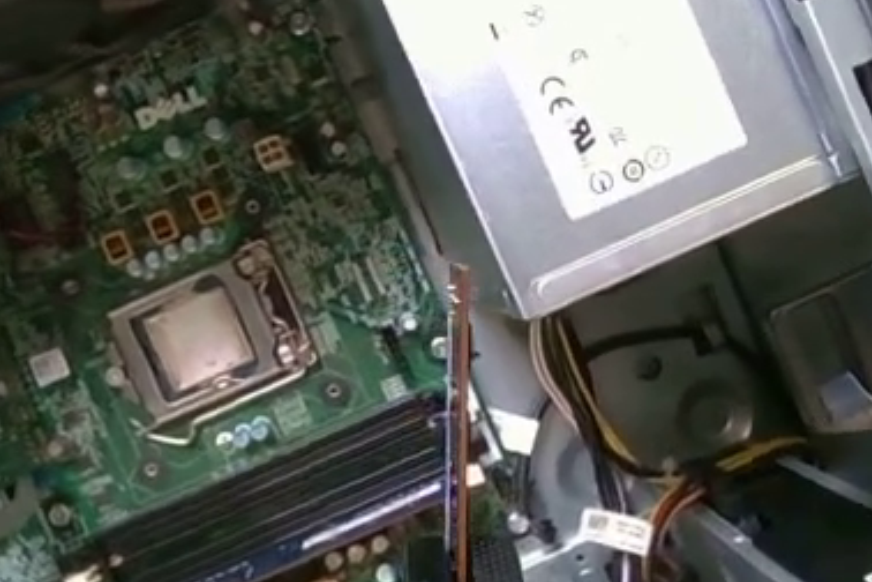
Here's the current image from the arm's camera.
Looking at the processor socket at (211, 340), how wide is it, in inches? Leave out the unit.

2.7

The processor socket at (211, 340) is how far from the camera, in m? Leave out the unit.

0.339

